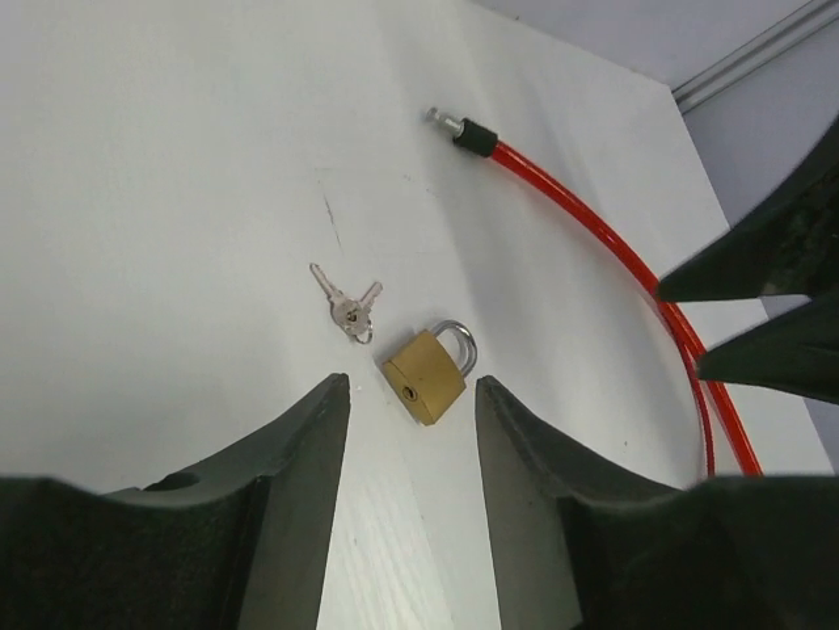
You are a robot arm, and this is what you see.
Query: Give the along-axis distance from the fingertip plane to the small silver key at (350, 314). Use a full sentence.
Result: The remaining forward travel before the fingers are even with the small silver key at (350, 314) is 7.3 cm.
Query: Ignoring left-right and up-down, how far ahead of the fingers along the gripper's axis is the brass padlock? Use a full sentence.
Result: The approach-axis offset between the TCP and the brass padlock is 5.2 cm.
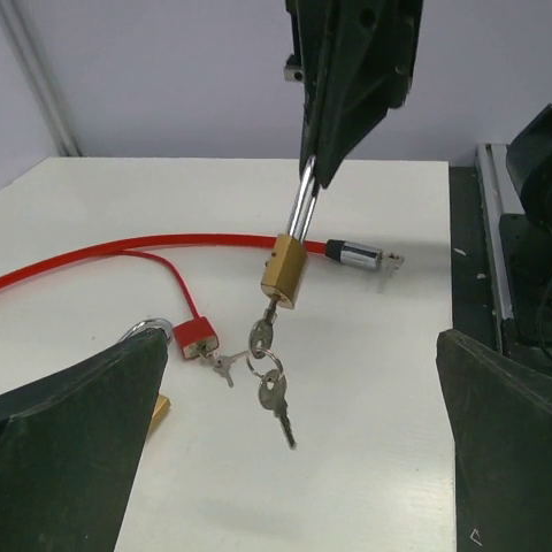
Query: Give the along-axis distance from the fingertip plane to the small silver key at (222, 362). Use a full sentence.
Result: The remaining forward travel before the fingers are even with the small silver key at (222, 362) is 11.4 cm.
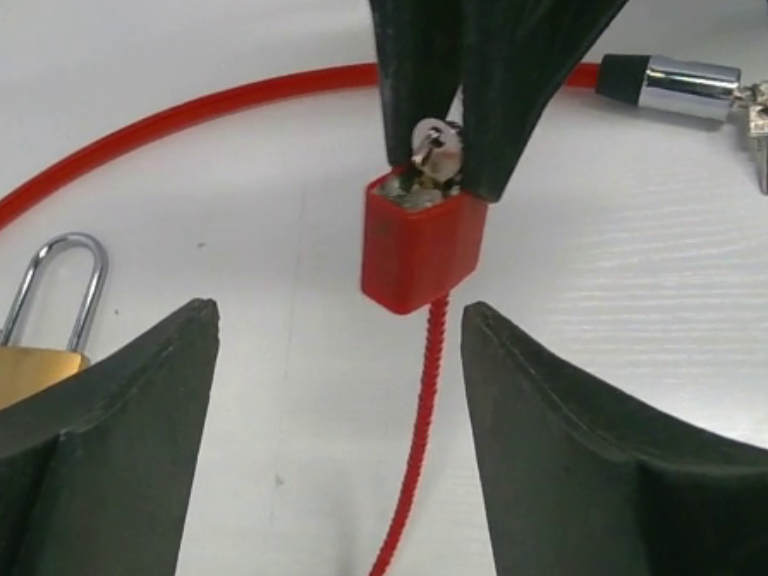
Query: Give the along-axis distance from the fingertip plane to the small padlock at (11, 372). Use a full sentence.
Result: The remaining forward travel before the fingers are even with the small padlock at (11, 372) is 7.5 cm.
